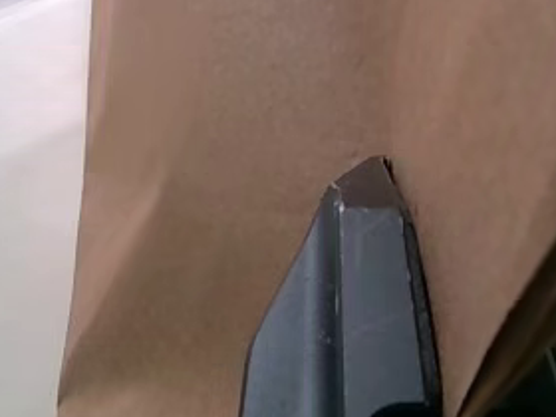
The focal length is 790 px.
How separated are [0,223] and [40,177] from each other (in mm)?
16

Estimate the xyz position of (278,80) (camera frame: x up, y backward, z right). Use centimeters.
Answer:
(1.8, -10.9, 0.0)

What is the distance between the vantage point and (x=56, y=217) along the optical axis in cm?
18.2

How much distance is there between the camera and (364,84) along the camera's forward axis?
0.329ft

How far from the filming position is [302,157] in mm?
106

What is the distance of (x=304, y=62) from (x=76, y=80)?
0.123 meters

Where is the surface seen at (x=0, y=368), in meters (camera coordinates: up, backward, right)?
(-0.030, -0.153, -0.052)

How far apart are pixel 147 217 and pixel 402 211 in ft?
0.195

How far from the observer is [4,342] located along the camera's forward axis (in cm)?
15.8

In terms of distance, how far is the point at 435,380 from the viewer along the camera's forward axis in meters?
0.064

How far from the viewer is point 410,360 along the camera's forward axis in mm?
64

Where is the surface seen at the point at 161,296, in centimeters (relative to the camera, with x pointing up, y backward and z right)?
(-1.3, -12.2, -1.7)

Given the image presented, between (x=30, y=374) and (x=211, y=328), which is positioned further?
(x=30, y=374)

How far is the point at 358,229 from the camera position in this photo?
7.4 cm

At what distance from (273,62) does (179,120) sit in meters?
0.020

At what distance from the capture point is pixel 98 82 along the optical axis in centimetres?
19.9

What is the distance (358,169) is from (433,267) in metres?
0.024

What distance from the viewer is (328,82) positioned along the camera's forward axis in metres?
0.104

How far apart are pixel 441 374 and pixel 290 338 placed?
0.043 ft
